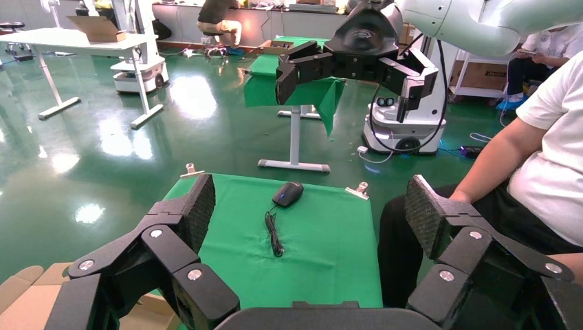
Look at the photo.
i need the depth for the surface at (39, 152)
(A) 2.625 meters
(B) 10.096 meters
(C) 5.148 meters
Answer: A
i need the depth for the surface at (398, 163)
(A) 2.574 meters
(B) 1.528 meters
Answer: A
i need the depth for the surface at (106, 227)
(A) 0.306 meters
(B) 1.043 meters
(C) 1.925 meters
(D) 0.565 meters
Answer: C
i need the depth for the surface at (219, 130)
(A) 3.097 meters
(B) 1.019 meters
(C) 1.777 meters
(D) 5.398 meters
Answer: A
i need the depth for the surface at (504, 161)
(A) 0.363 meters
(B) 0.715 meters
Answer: B
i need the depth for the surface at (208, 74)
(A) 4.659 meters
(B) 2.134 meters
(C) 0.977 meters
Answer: A
